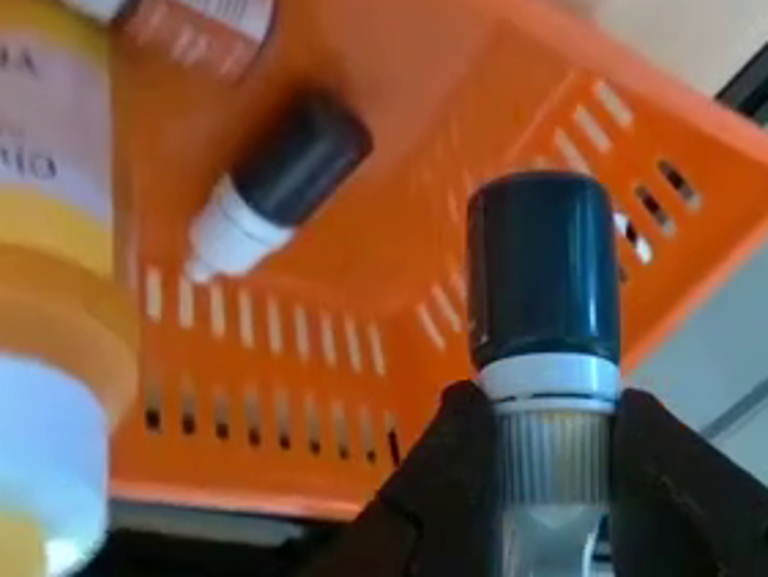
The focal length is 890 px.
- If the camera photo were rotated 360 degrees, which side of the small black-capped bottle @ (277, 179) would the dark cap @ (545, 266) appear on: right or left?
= right
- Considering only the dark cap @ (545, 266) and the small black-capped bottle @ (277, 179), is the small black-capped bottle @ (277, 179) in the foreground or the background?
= the background
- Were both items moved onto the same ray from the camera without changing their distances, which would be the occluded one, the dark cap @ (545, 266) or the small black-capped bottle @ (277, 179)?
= the small black-capped bottle
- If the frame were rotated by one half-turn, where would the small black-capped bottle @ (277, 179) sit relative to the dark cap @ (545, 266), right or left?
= right
